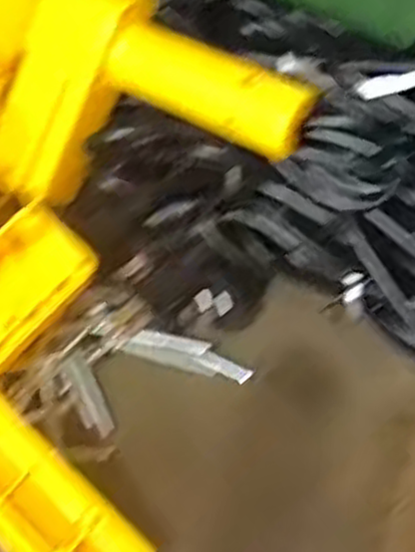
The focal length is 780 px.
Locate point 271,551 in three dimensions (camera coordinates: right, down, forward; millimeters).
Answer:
(26, 111, 338)

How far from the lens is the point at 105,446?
35.7cm

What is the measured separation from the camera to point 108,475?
1.156 ft

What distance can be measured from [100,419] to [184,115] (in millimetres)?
145

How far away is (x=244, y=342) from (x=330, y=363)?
0.139 ft

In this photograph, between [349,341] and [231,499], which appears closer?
[231,499]

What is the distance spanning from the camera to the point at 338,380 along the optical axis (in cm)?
38.0

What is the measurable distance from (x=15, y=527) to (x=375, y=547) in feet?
0.475

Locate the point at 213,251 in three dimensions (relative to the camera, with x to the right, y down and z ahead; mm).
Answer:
(3, -12, 368)

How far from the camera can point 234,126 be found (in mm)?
341

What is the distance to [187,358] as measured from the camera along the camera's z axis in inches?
14.96

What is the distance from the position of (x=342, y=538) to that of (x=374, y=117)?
187 mm

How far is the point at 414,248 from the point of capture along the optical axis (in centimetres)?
36.5

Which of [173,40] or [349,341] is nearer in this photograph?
[173,40]

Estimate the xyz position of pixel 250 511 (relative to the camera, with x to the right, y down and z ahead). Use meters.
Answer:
(0.018, 0.098, 0.347)

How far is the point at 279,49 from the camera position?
397 mm

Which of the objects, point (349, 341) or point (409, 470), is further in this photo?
point (349, 341)

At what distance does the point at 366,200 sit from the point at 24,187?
0.543 feet

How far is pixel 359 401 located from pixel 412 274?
2.56 inches

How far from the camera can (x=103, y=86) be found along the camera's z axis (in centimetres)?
36.8

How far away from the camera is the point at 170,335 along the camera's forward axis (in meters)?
0.381
